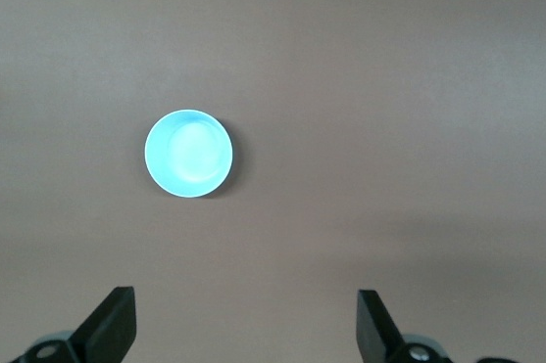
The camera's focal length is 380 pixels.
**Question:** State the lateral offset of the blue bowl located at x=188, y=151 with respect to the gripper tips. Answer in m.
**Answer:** left 0.112

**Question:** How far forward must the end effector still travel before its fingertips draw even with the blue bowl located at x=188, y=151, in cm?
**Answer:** 39.9

